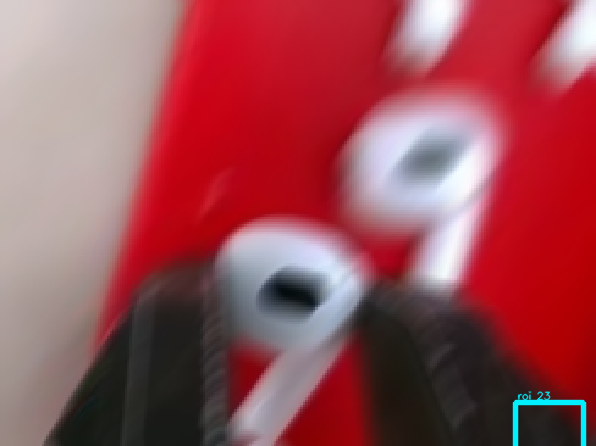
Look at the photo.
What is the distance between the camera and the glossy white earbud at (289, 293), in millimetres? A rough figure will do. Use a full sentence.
The distance from the camera to the glossy white earbud at (289, 293) is 102 mm.
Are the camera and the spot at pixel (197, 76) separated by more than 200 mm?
No
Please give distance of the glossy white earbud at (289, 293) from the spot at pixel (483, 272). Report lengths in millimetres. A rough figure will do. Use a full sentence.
The Euclidean distance from the glossy white earbud at (289, 293) to the spot at pixel (483, 272) measures 32 mm.
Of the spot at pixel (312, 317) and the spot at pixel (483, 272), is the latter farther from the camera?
Yes
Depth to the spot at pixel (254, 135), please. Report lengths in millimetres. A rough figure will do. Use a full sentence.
The range from the camera to the spot at pixel (254, 135) is 108 mm.
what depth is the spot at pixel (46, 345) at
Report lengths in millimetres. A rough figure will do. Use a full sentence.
From the viewpoint of this photo, the spot at pixel (46, 345) is 111 mm away.
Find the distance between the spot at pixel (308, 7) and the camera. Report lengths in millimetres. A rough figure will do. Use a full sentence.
The spot at pixel (308, 7) is at a depth of 105 mm.
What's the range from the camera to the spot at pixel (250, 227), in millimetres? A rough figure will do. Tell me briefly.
The depth of the spot at pixel (250, 227) is 107 mm.
